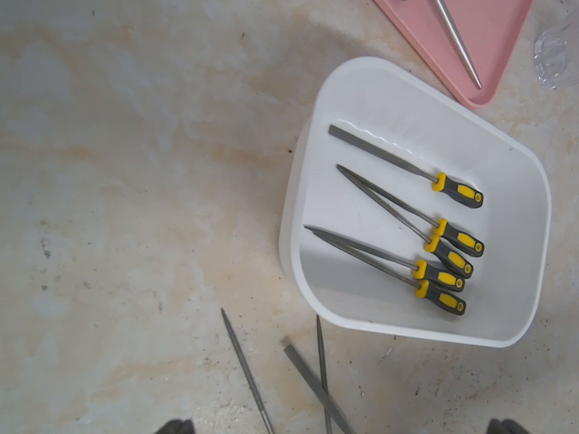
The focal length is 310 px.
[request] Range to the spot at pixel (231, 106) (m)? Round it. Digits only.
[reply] 0.24
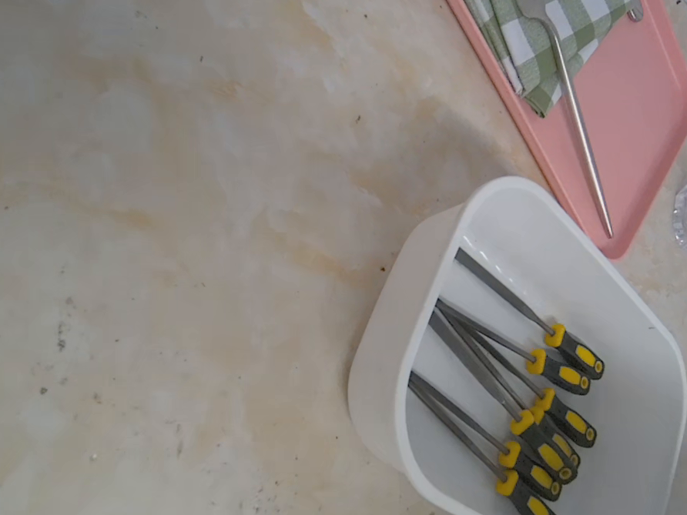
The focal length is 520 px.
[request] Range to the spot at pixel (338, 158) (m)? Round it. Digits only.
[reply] 0.29
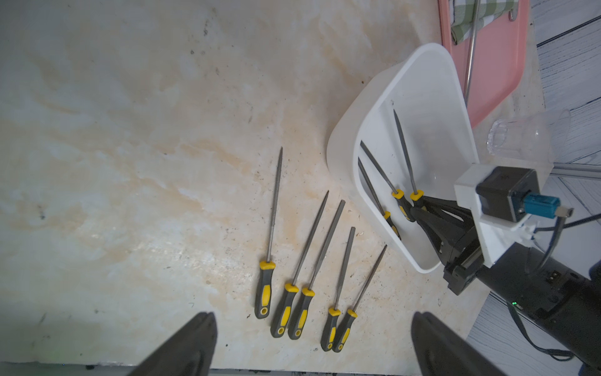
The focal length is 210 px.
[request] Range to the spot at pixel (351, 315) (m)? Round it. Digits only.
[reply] 0.32
